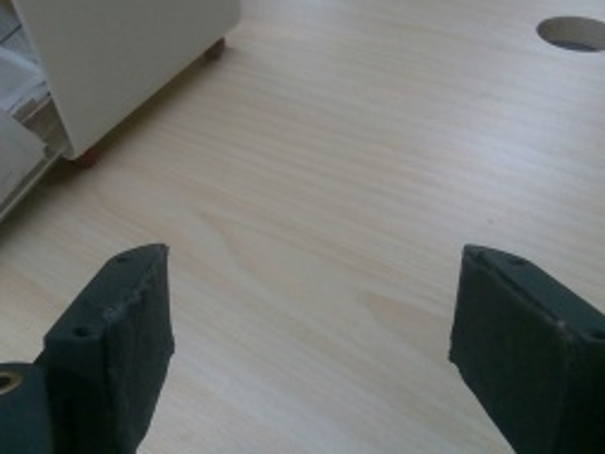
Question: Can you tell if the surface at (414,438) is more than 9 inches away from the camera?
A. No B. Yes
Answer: A

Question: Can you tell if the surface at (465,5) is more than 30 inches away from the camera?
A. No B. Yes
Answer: A

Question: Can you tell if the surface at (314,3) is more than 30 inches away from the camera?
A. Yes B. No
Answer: B

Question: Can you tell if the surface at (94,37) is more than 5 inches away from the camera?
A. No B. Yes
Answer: B

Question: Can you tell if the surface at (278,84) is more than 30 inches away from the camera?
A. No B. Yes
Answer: A

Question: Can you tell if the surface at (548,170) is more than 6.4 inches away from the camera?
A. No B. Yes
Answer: B

